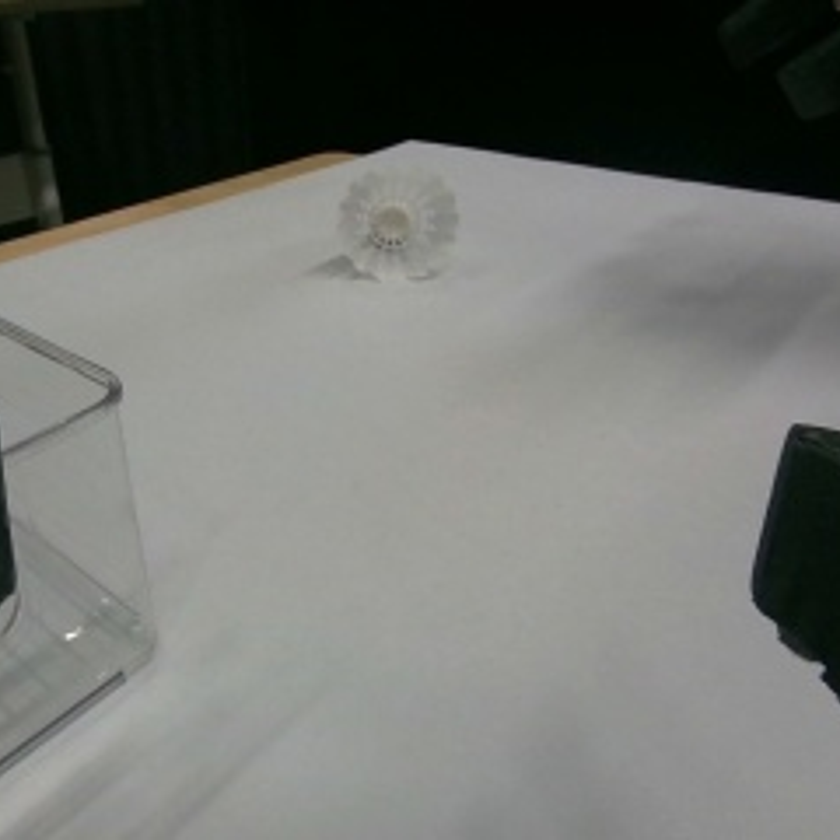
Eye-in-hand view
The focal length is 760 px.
In reality, the translucent white plastic shuttlecock is 62 millimetres wide.
